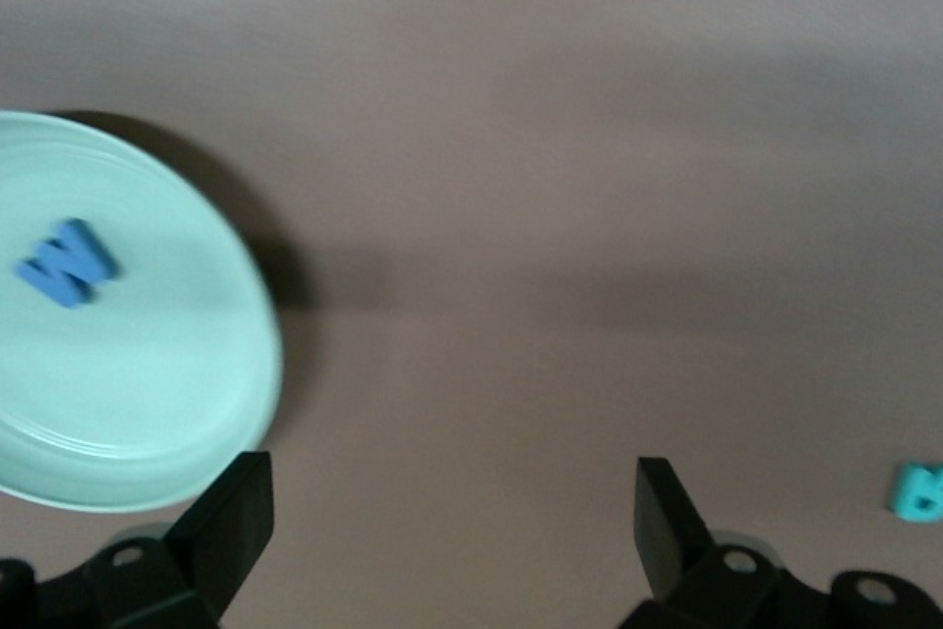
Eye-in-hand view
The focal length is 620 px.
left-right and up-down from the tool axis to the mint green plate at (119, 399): 0.181 m to the left, 0.025 m down.
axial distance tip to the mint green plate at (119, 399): 0.146 m.
